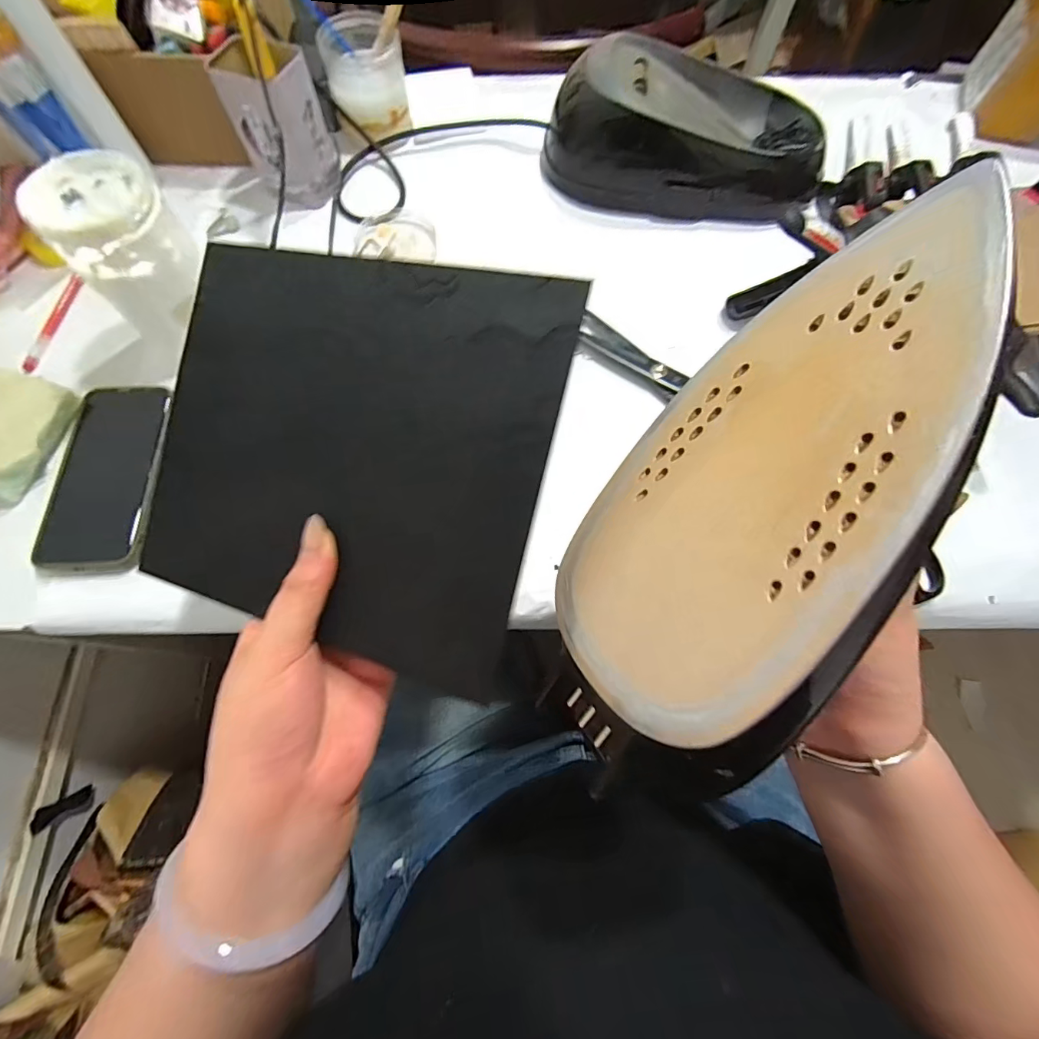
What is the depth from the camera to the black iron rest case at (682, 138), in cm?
49.8
